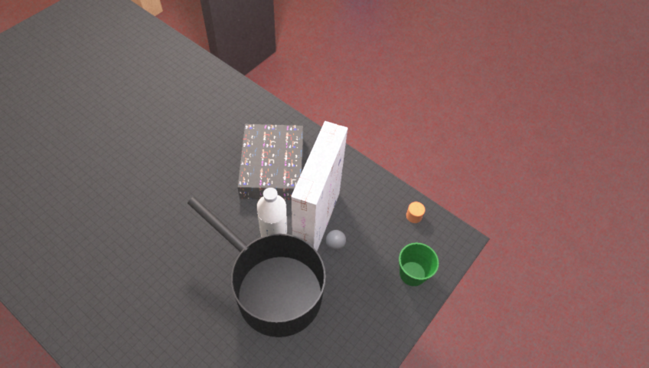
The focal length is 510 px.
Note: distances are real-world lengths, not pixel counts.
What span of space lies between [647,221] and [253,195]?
174.5cm

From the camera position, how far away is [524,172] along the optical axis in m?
2.223

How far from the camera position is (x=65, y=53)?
1.562 m

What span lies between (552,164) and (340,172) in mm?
1419

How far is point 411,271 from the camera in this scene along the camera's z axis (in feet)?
3.970

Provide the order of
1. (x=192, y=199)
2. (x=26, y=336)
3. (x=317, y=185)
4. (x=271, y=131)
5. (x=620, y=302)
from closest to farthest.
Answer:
1. (x=317, y=185)
2. (x=192, y=199)
3. (x=271, y=131)
4. (x=26, y=336)
5. (x=620, y=302)

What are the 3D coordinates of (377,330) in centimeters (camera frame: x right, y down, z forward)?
(11.9, 32.7, 113.4)

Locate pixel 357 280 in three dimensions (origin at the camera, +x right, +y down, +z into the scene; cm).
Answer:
(7.7, 22.7, 119.7)

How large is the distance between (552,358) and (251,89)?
1.392m

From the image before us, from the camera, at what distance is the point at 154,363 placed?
107.5 cm

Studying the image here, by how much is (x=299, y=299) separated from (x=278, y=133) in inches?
17.63

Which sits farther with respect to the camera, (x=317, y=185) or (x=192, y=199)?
(x=192, y=199)

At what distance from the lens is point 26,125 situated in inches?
55.30

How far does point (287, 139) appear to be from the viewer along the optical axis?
1346 millimetres

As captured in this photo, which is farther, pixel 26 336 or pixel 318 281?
pixel 26 336

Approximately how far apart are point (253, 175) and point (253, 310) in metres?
0.338

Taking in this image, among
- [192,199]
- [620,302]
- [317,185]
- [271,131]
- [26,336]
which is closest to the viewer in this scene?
[317,185]

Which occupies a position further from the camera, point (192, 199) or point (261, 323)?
point (192, 199)

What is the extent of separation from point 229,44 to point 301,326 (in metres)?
1.516

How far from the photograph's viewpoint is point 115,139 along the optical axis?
1.392 meters

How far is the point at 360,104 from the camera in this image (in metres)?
2.400

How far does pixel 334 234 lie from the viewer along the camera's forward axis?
3.956 feet

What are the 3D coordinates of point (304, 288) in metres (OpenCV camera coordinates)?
(-0.047, 0.243, 1.176)
